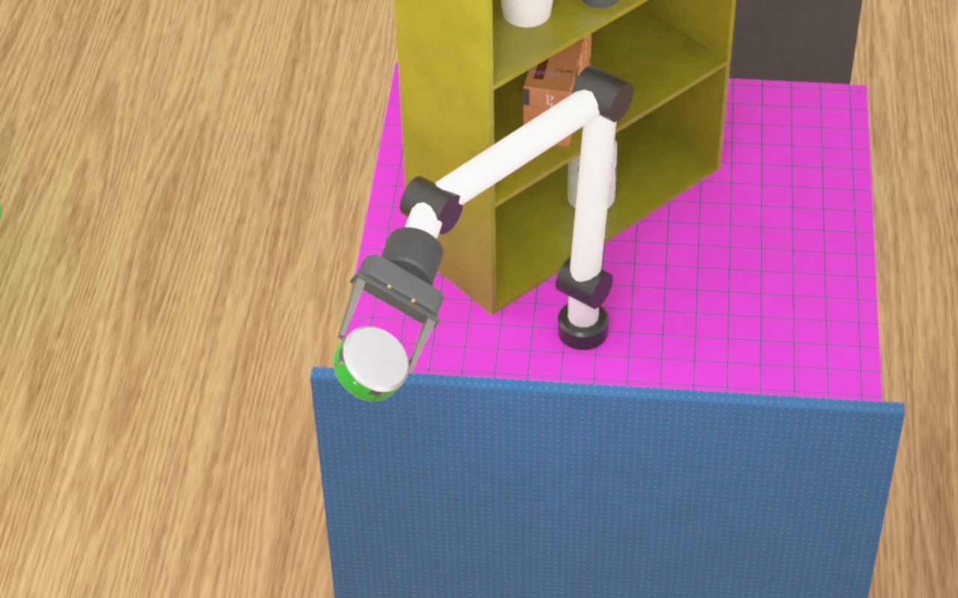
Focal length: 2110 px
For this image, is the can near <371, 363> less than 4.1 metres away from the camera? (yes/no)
yes
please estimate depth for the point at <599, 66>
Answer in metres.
It's about 3.02 metres away.
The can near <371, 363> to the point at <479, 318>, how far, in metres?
roughly 0.56 metres
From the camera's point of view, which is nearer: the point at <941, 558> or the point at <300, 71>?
The point at <941, 558> is closer.
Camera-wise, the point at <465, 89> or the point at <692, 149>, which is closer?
It looks like the point at <465, 89> is nearer.
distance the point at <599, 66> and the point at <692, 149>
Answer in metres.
Around 0.26 metres.
